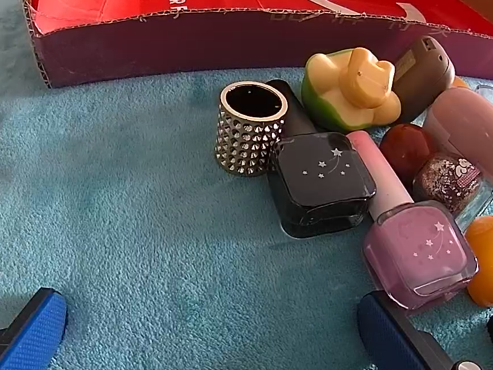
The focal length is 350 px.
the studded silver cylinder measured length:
1.5 in
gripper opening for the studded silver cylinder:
0.9 in
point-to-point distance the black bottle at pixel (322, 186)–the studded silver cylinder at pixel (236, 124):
1.5 in
